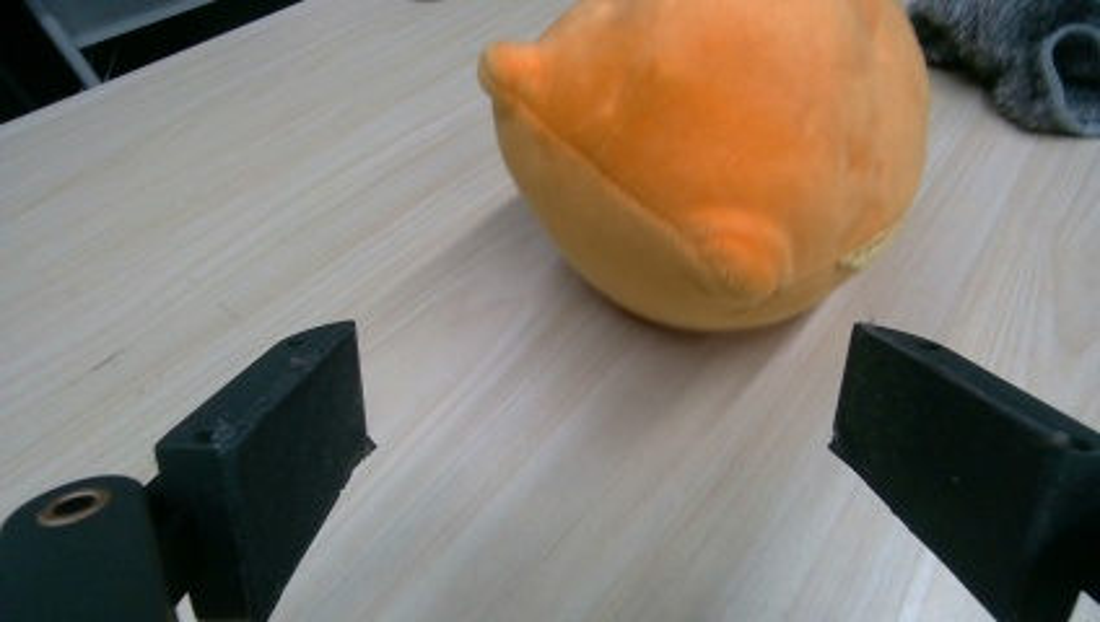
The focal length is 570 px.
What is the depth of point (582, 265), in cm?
18.1
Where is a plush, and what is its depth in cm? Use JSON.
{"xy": [727, 143], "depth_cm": 13.5}
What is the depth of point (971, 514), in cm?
7.1
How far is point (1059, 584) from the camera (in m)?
0.064
